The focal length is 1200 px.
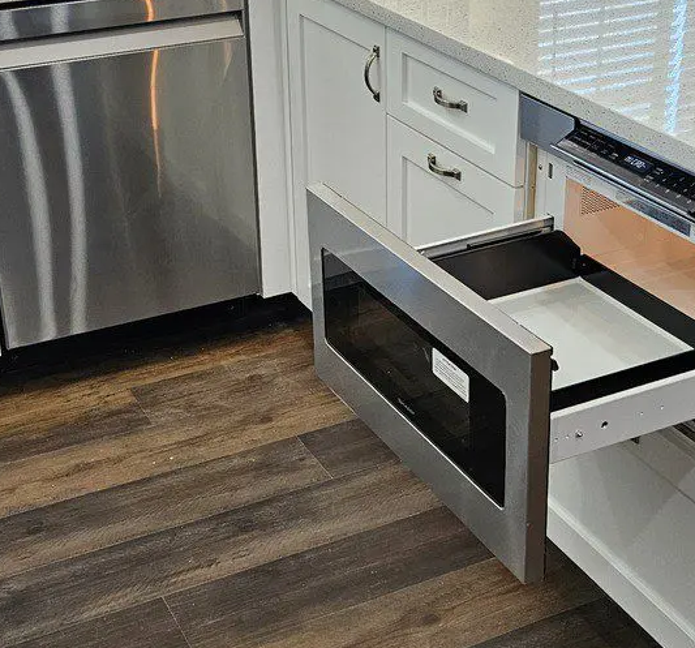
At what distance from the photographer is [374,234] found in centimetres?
142

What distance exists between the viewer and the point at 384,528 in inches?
85.7

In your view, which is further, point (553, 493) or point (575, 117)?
point (553, 493)

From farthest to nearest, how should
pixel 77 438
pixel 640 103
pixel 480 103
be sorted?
pixel 77 438 > pixel 480 103 > pixel 640 103

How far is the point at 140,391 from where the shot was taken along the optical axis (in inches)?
101

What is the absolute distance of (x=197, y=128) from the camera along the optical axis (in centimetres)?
252

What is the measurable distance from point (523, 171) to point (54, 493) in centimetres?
108

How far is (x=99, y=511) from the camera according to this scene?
2.20m

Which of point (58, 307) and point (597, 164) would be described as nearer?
point (597, 164)

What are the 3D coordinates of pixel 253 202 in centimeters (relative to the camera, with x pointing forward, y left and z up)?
(267, 21, 27)

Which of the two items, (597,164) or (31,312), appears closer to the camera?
(597,164)

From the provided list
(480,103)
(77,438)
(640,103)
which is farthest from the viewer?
(77,438)

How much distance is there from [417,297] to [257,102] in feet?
4.33

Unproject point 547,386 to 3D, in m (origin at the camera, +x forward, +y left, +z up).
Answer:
(1.21, -0.19, -0.06)

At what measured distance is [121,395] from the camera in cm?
256

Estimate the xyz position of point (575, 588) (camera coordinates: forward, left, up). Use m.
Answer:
(2.04, -0.36, -0.43)

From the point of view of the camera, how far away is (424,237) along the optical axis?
2.18m

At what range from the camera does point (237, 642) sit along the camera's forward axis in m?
1.92

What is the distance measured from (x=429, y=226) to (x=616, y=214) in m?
0.40

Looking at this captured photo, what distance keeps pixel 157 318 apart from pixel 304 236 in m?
0.40

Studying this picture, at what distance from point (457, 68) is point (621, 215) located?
13.4 inches

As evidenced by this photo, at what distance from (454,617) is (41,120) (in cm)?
123

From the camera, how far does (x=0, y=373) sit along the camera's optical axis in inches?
104
